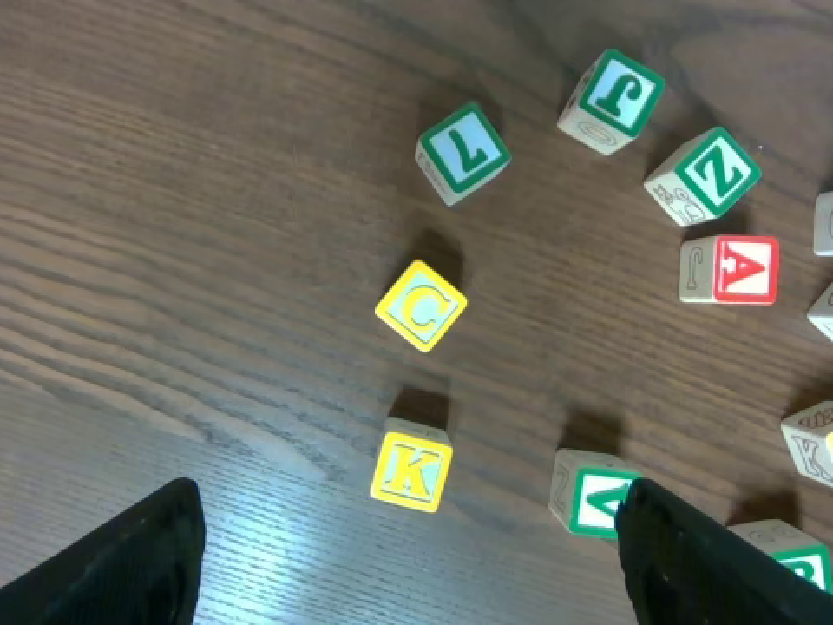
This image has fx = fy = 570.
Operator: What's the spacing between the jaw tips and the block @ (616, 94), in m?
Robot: 0.218 meters.
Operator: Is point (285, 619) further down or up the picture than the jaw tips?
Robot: Down.
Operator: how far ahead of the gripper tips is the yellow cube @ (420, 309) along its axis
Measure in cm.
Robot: 14.7 centimeters.
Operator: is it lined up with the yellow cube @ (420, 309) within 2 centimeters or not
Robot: No.
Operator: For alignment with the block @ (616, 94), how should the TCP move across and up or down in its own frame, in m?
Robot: 0.091 meters to the right, then 0.050 meters up.
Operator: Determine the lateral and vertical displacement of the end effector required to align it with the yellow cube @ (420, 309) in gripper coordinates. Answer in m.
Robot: 0.006 meters to the right, then 0.033 meters down.
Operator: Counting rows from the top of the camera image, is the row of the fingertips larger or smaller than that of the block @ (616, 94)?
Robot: Larger.
